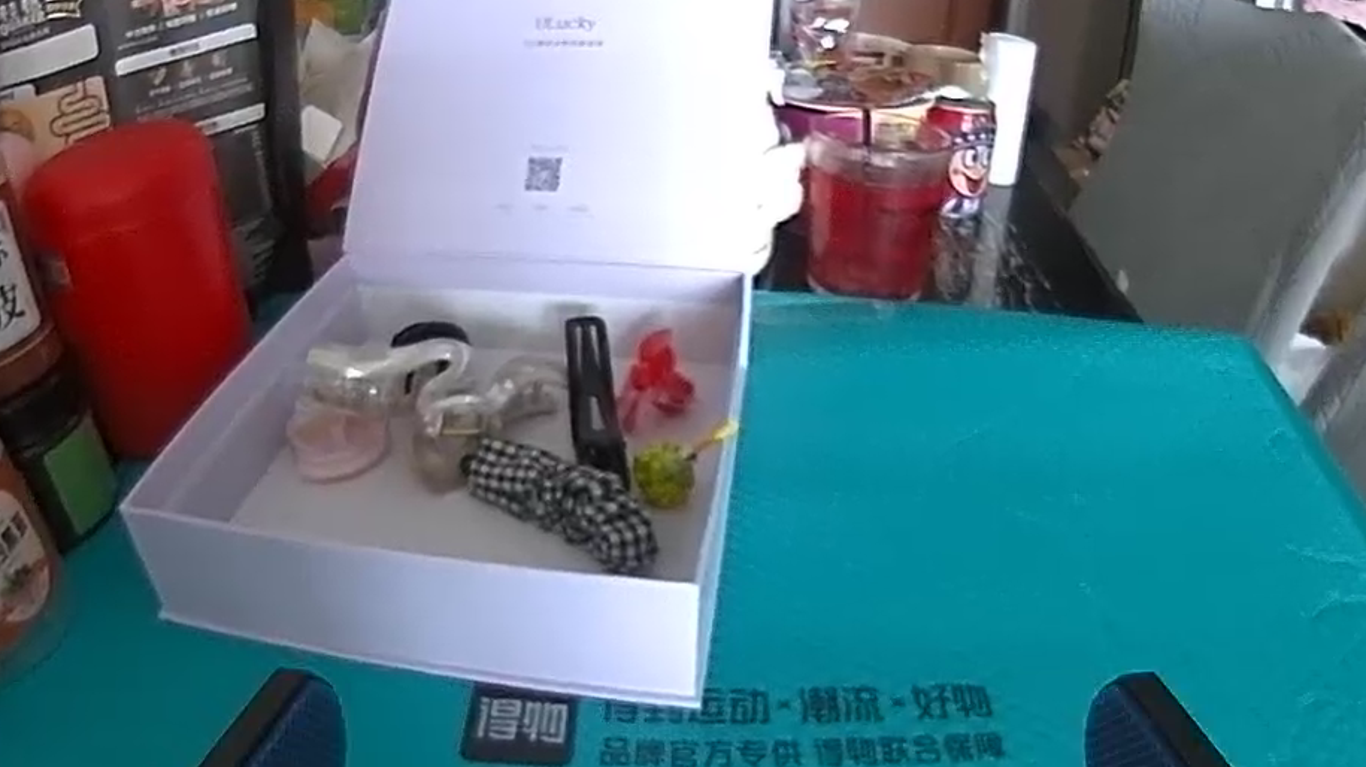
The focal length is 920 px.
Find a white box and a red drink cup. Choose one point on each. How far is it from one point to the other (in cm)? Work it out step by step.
White box: pixel (566, 115), depth ≈ 45.9 cm
Red drink cup: pixel (872, 202), depth ≈ 50.7 cm
Difference in the image plane ≈ 17.0 cm
Depth difference = 50.7 − 45.9 = 4.8 cm
Straight-line distance = √(difference in the image plane² + depth difference²) = √(17.0² + 4.8²) = 17.7 cm
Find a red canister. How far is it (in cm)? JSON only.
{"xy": [126, 215], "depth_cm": 33.8}
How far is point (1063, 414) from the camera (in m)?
0.440
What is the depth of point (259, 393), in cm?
38.4
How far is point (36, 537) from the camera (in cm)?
29.1
